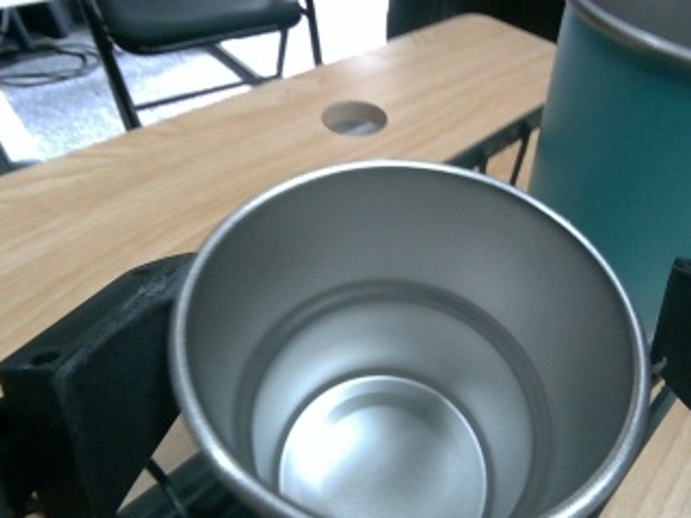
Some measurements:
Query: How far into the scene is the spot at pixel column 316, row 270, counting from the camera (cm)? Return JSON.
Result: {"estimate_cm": 11.3}
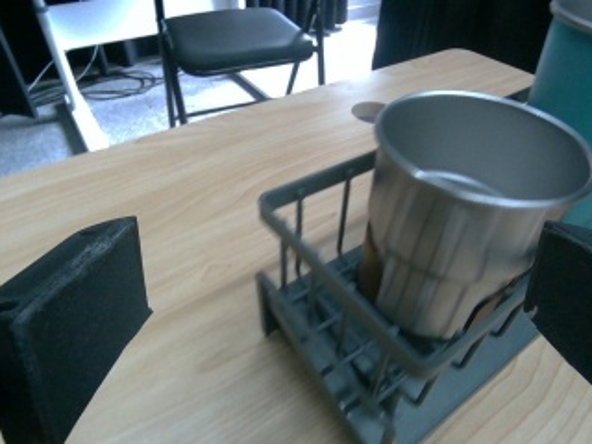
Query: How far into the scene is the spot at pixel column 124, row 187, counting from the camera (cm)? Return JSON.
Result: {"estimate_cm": 33.0}
